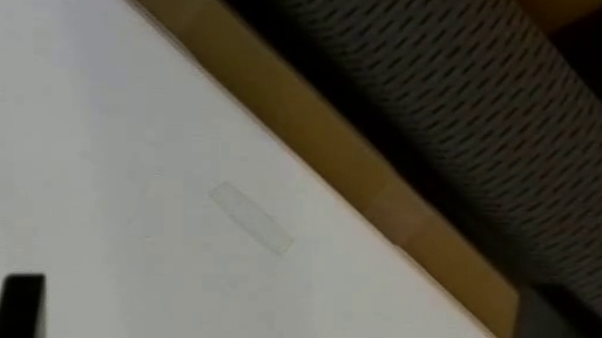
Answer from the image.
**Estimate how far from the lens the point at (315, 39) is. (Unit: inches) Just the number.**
27.6

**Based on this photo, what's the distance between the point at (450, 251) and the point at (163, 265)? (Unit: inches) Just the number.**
9.8

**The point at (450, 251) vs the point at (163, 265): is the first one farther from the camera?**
Yes

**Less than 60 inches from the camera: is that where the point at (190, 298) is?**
Yes

